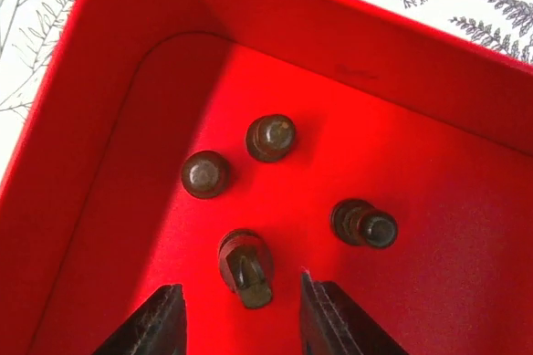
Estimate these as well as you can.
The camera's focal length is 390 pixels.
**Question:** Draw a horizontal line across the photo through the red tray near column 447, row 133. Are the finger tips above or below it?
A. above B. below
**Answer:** B. below

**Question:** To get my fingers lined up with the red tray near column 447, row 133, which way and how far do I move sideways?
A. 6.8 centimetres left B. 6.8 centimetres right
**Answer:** B. 6.8 centimetres right

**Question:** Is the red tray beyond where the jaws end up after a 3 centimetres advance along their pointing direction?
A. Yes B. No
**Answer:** A. Yes

